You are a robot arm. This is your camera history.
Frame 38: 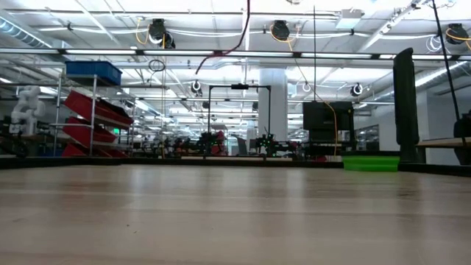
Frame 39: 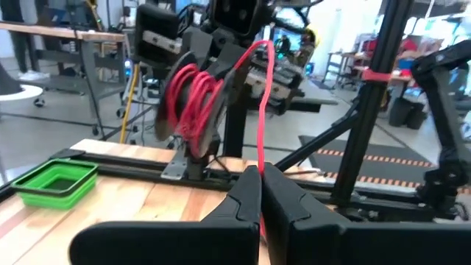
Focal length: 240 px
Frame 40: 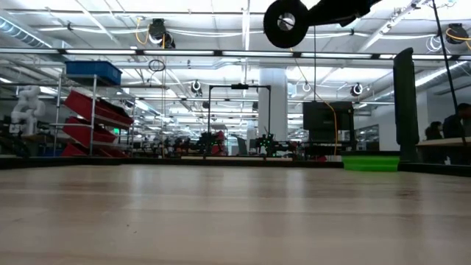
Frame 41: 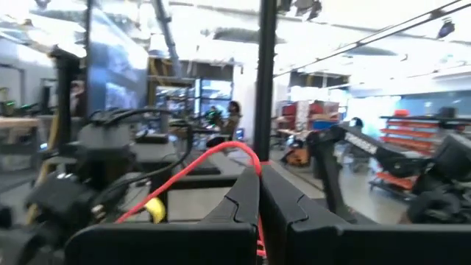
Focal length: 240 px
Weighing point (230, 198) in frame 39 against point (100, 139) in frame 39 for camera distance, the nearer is point (230, 198) in frame 39.
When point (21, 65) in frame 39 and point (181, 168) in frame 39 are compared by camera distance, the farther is point (21, 65) in frame 39.
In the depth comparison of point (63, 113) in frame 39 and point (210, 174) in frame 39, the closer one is point (210, 174) in frame 39.
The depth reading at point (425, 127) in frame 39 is 406 centimetres.
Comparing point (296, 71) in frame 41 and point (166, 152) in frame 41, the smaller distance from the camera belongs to point (166, 152) in frame 41.
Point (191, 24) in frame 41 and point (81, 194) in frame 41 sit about 465 centimetres from each other.
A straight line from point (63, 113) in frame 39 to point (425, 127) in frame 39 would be 545 centimetres long.
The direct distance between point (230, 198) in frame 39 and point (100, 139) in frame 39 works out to 264 centimetres.
